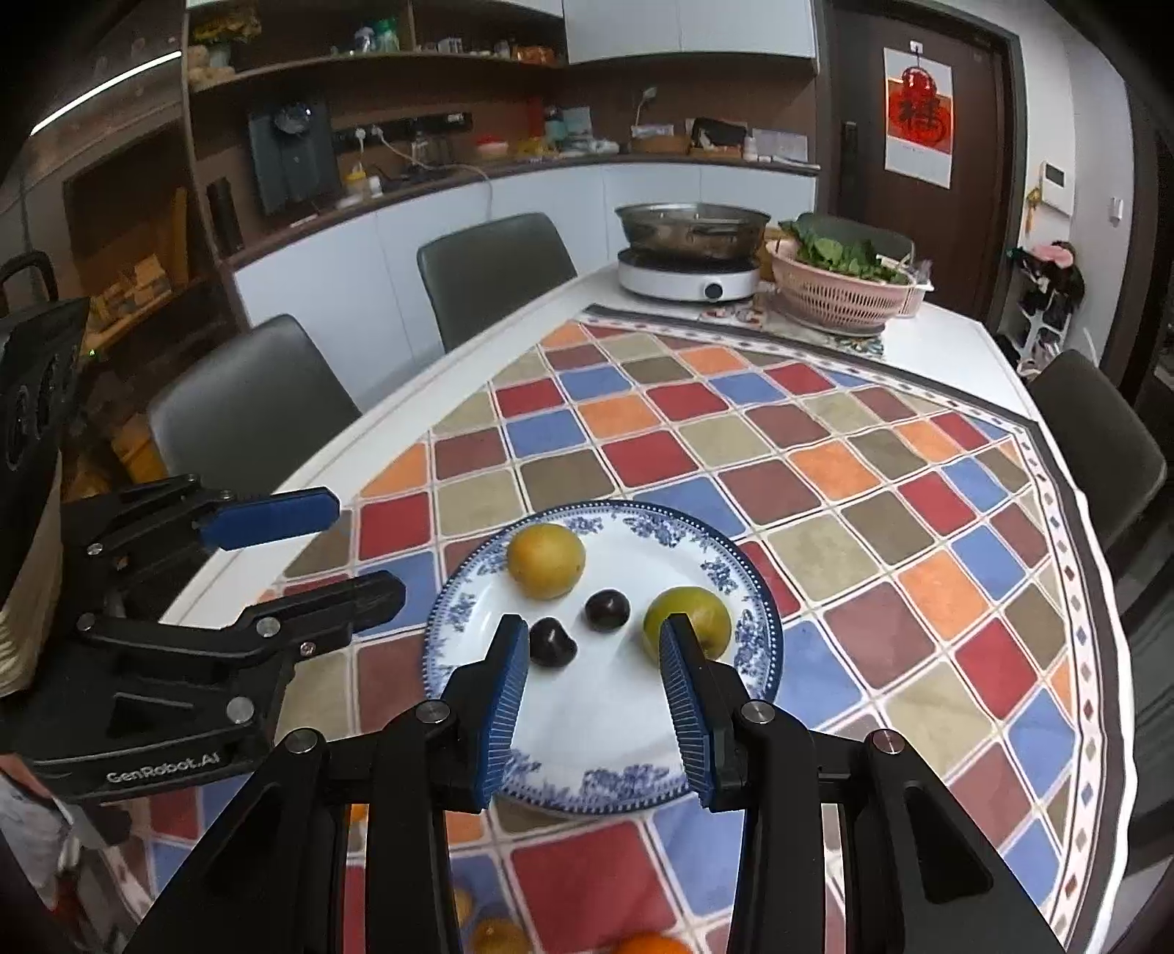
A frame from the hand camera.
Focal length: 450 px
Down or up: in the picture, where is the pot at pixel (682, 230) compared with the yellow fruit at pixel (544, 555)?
Up.
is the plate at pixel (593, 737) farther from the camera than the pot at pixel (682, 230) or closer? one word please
Closer.
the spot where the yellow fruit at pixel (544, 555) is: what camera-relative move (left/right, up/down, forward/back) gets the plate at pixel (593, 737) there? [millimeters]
30 mm left, 96 mm up and 46 mm forward.
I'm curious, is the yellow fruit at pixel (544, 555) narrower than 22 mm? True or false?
False.
